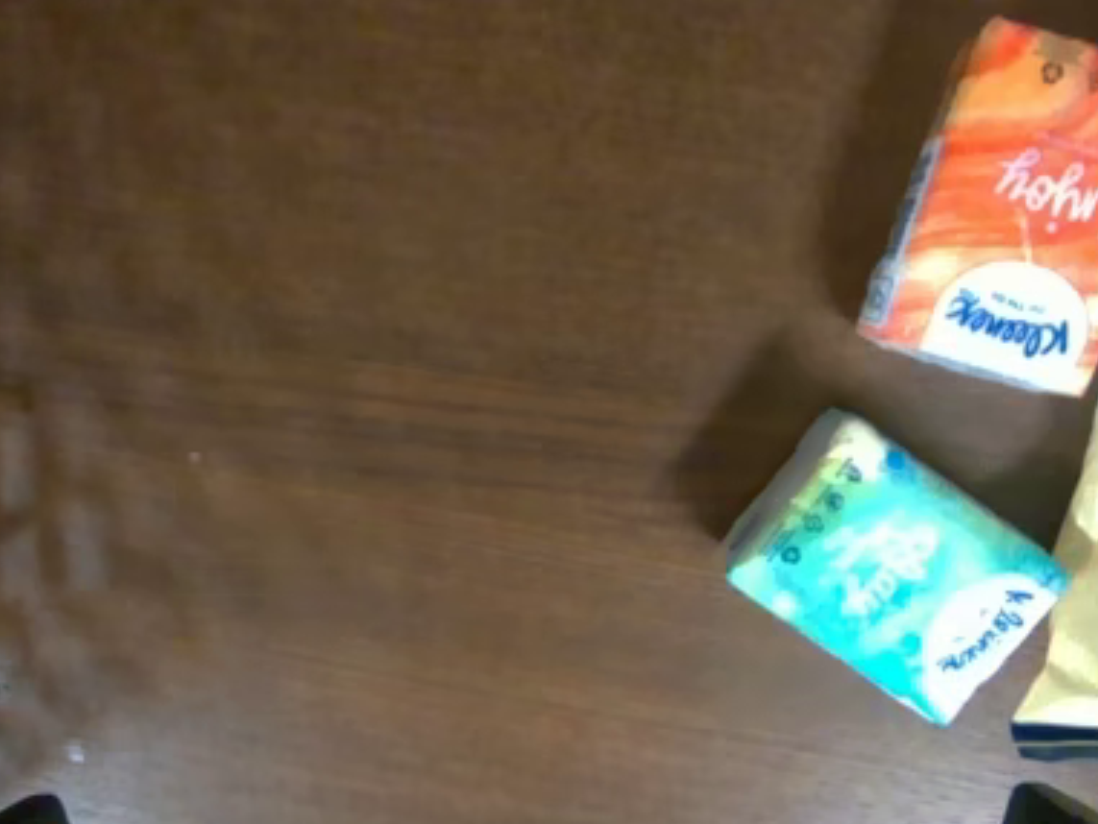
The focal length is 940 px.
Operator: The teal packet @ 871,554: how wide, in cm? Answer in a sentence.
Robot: A grasp on the teal packet @ 871,554 requires a jaw opening of about 5.3 centimetres.
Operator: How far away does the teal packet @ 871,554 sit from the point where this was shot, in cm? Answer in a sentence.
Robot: The range from the camera to the teal packet @ 871,554 is 23.7 centimetres.
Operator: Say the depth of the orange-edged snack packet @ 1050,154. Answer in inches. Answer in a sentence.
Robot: The estimated depth of the orange-edged snack packet @ 1050,154 from the camera is 8.3 inches.
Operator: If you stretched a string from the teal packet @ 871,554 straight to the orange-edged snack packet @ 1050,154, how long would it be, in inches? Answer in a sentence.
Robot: Taking depth into account, the teal packet @ 871,554 and the orange-edged snack packet @ 1050,154 are 4.0 inches apart.
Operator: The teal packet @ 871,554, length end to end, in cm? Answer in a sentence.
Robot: Tip to tip, the teal packet @ 871,554 measures about 7.5 centimetres.
